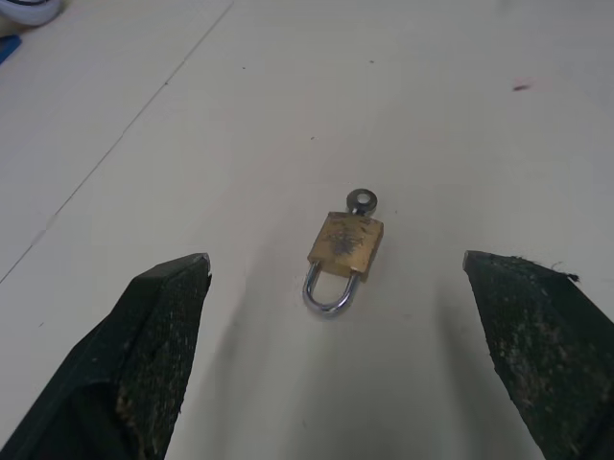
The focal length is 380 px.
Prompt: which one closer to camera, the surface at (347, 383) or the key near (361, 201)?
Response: the surface at (347, 383)

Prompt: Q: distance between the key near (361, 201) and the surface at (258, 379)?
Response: about 3.1 inches

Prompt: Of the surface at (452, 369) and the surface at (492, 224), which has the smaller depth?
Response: the surface at (452, 369)

